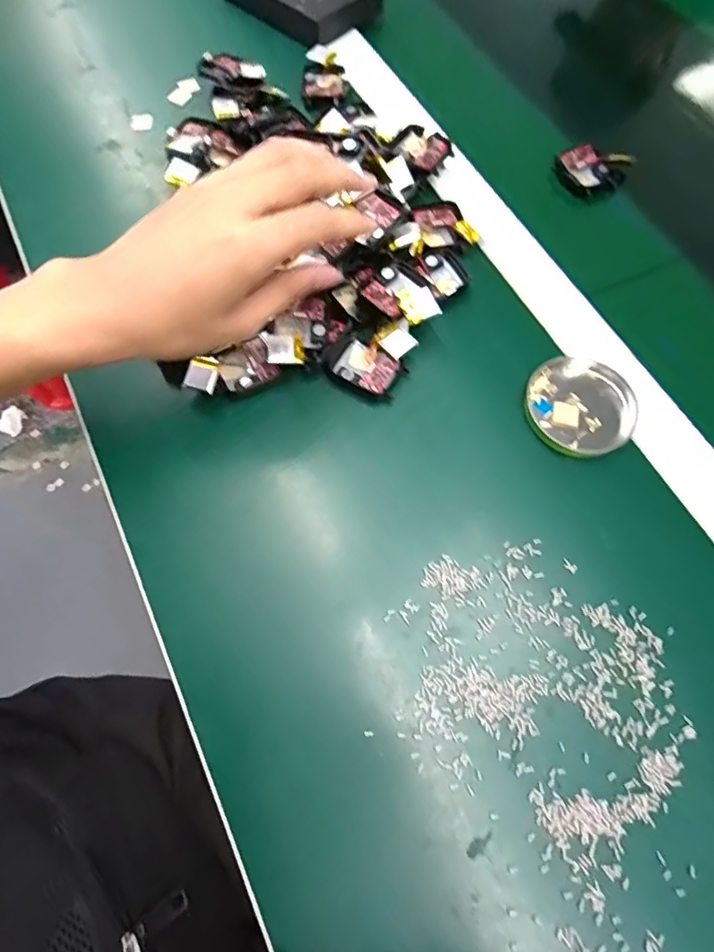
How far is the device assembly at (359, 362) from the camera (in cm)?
33.5
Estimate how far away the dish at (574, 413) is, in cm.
33.0
